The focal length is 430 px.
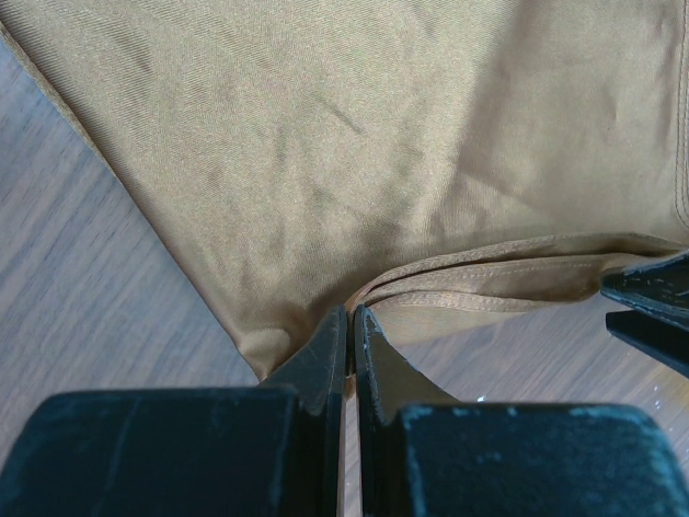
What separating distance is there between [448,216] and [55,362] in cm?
17.0

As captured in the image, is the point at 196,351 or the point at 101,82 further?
the point at 196,351

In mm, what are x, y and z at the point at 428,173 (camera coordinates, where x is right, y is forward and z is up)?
(36, 181, 36)

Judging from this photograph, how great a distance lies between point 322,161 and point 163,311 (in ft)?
0.281

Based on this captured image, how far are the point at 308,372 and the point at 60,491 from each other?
6.0 centimetres

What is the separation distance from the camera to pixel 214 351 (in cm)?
18.5

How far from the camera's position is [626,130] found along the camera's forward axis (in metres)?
0.210

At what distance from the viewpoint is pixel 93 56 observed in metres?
0.130

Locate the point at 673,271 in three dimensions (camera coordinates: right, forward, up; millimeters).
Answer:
(158, 201, -6)

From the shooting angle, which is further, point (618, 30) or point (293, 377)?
point (618, 30)

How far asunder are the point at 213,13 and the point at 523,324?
0.210 m

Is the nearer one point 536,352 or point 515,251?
point 515,251

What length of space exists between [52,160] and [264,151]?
0.067 m

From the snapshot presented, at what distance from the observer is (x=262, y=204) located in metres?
0.164

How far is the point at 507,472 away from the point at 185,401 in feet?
0.081

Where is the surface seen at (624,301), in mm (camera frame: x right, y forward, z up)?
(139, 208, -21)

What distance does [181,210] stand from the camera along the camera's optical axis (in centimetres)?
15.4

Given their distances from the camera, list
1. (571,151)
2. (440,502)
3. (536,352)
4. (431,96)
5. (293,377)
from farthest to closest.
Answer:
(536,352), (571,151), (431,96), (293,377), (440,502)

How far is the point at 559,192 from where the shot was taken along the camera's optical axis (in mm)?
210

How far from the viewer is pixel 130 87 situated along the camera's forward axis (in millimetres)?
136

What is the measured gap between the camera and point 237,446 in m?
0.031

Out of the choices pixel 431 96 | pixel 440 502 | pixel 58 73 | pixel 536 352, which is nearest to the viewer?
pixel 440 502

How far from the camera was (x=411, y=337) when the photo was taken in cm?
20.3
